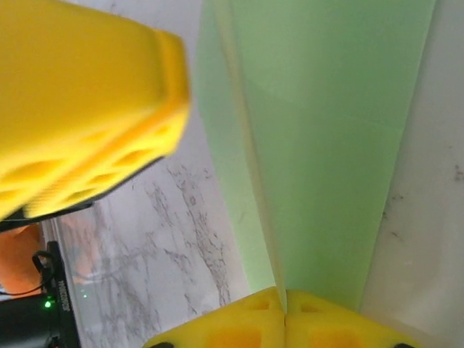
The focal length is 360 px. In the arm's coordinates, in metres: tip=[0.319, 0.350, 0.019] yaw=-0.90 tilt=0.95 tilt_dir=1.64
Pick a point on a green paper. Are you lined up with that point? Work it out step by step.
Green paper: at (315, 35)
Where the gripper would land if lowered vertically: (307, 301)
Offset right in the picture ≈ 0.008 m
Offset up in the picture ≈ 0.071 m
Picture right, in the arm's axes = (cos(yaw), sin(yaw)) = (cos(-0.90), sin(-0.90)) = (0.622, -0.783)
Picture up, in the arm's axes = (-sin(yaw), cos(yaw)) = (0.783, 0.622)
Move = offset right × picture right + offset up × picture up = 0.008 × (0.622, -0.783) + 0.071 × (0.783, 0.622) = (0.061, 0.038) m
Goal = tip + move = (0.319, 0.350) + (0.061, 0.038) = (0.380, 0.388) m
Length of the move = √(0.061² + 0.038²) = 0.072 m
Lined up (within 0.02 m)? 0.072 ≥ 0.02, so no
